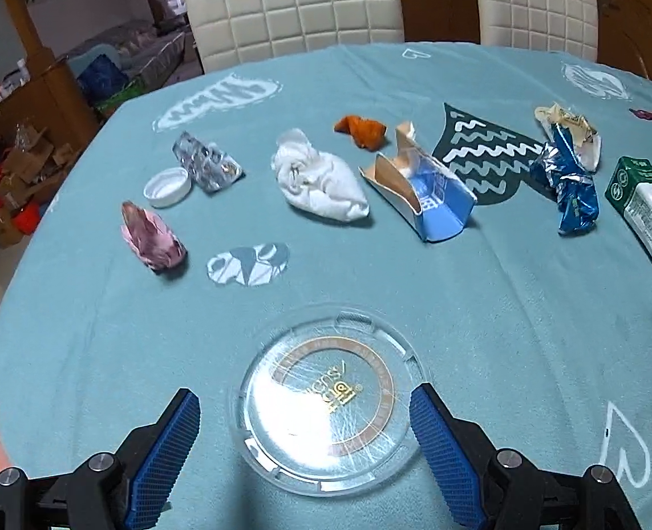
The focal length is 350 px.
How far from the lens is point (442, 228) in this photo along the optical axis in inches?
8.12

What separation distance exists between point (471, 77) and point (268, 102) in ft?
0.849

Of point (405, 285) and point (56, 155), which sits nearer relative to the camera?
point (405, 285)

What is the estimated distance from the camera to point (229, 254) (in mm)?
214

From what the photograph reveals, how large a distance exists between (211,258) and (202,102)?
0.981 feet

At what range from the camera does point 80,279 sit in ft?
0.724

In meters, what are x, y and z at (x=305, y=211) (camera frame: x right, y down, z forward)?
(-0.013, -0.035, 0.231)

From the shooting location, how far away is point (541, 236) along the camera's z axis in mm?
198

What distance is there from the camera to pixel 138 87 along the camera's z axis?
2.155 meters

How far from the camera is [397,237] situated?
20.8 cm

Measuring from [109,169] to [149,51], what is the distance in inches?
158.17

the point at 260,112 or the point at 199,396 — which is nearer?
the point at 199,396

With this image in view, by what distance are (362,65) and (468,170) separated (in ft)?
0.895

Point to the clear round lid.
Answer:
(329, 406)

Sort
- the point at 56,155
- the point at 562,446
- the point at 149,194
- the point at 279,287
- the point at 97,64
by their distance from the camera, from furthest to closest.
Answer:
the point at 97,64, the point at 56,155, the point at 149,194, the point at 279,287, the point at 562,446

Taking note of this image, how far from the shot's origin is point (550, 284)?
6.84 inches

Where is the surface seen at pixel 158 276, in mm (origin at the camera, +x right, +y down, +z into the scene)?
(-108, 6, 210)

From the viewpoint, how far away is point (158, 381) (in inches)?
6.35
